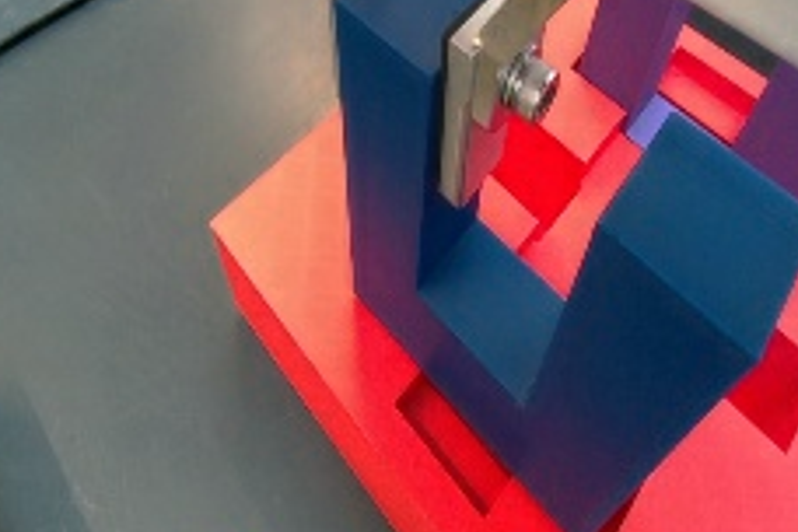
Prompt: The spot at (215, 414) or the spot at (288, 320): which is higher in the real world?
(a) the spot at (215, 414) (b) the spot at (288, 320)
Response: b

